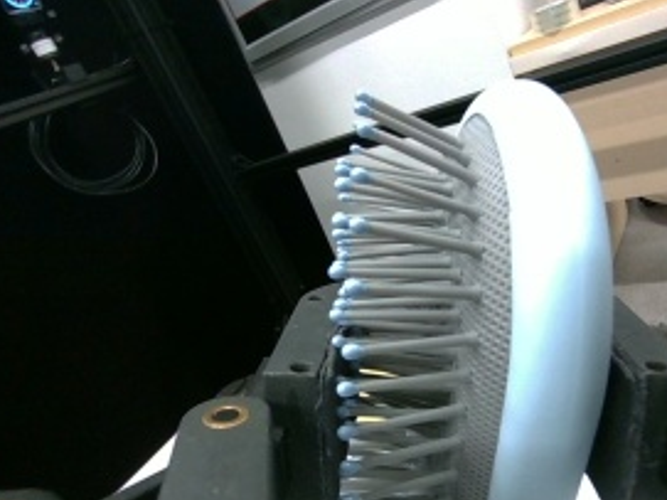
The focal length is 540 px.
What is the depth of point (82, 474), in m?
1.250
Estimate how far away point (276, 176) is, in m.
1.334
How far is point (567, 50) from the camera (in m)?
1.097
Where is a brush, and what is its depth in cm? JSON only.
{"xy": [471, 267], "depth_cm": 8.4}
